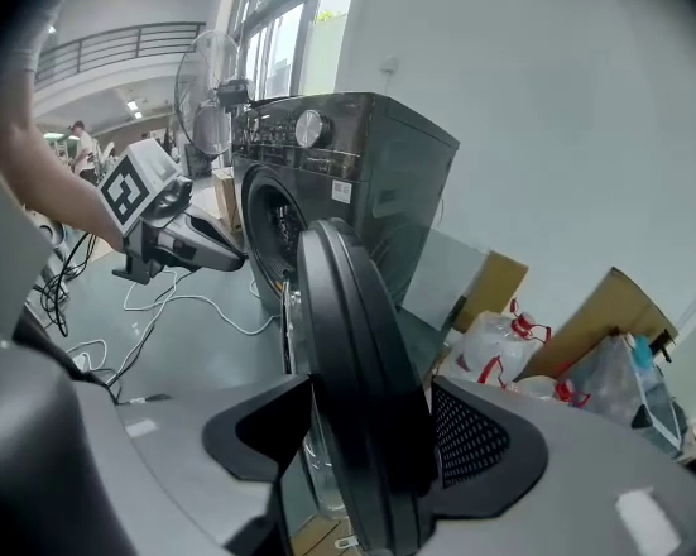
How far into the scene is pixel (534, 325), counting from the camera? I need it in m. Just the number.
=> 0.461
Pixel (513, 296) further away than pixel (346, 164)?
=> Yes
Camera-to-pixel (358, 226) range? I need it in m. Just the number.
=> 0.336
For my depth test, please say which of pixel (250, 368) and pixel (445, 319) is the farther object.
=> pixel (445, 319)
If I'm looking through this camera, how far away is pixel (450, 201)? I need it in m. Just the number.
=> 0.781
